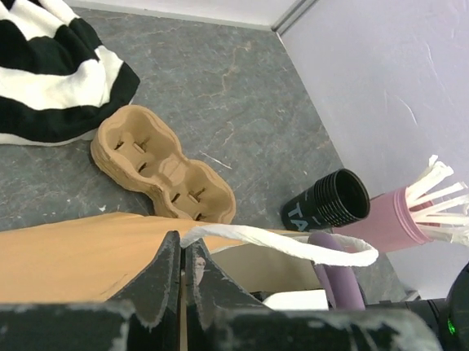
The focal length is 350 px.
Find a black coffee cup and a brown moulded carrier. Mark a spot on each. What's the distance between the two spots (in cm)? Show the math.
Black coffee cup: pixel (333, 205), depth ≈ 55.5 cm
Brown moulded carrier: pixel (135, 148), depth ≈ 50.5 cm
Gap across the image ≈ 31.4 cm
Depth gap = 55.5 − 50.5 = 5.0 cm
Straight-line distance = √(gap across the image² + depth gap²) = √(31.4² + 5.0²) = 31.8 cm
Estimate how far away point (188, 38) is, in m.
0.705
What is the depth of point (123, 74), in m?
0.522
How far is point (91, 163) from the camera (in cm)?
49.8
